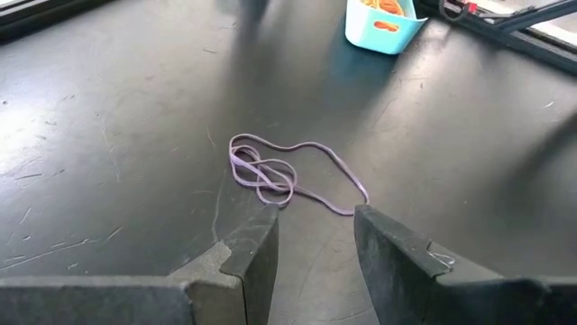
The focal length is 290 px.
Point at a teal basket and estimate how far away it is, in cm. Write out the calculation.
Pixel: (380, 31)
Opposite edges: (345, 27), (420, 27)
Apparent size = 420 - 345 = 75 px
True size ≈ 9.6 cm
Distance = focal length * true size / apparent size = 290 * 9.6 / 75 = 37.1 cm
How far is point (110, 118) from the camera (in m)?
0.267
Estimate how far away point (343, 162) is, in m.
0.283
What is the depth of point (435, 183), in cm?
28.9
